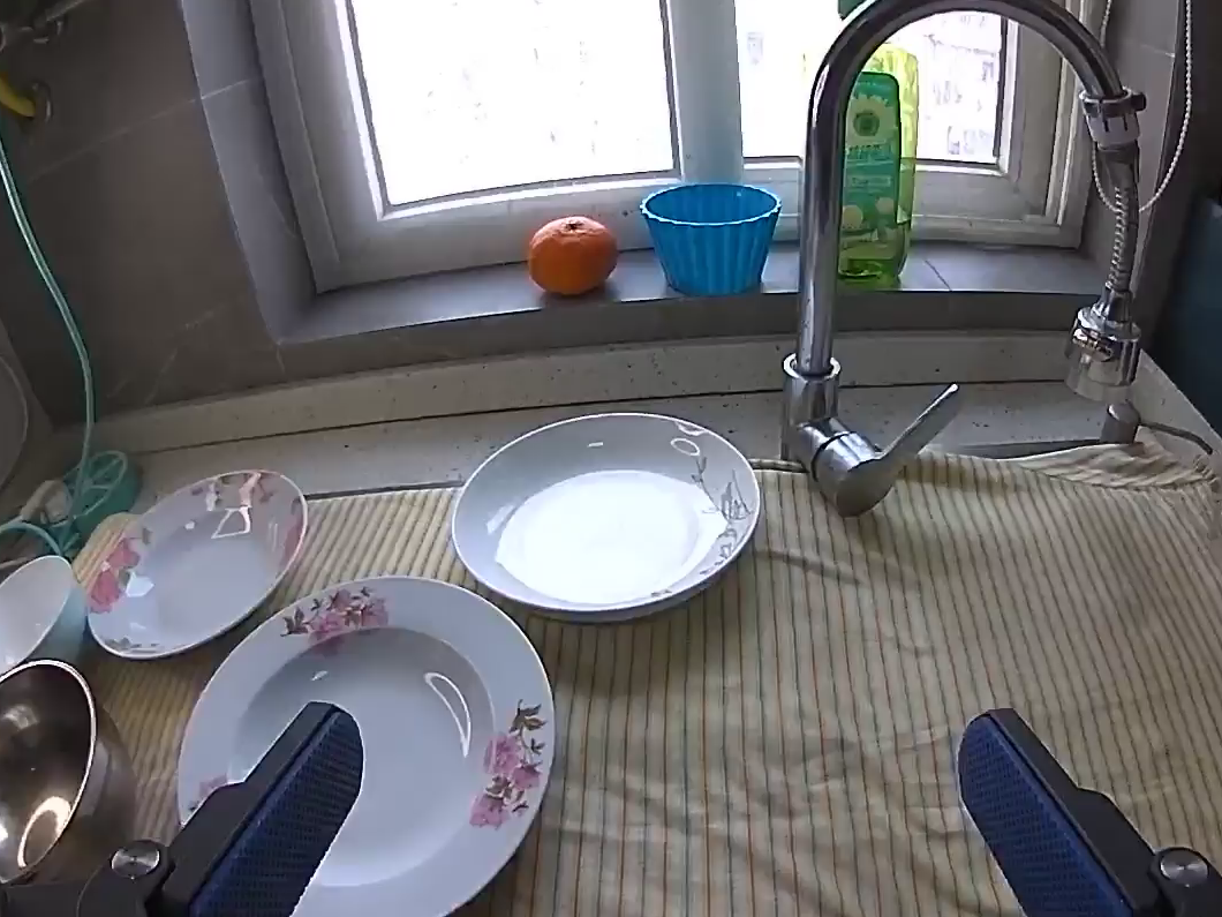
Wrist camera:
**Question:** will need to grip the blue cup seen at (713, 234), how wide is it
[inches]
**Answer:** 3.7 in

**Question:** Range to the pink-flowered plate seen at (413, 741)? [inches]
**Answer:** 12.7 in

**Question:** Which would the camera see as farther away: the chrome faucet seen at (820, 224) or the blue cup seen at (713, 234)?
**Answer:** the blue cup

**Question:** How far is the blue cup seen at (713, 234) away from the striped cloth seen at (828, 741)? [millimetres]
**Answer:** 366 mm

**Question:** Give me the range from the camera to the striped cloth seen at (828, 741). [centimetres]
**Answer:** 31.6 cm

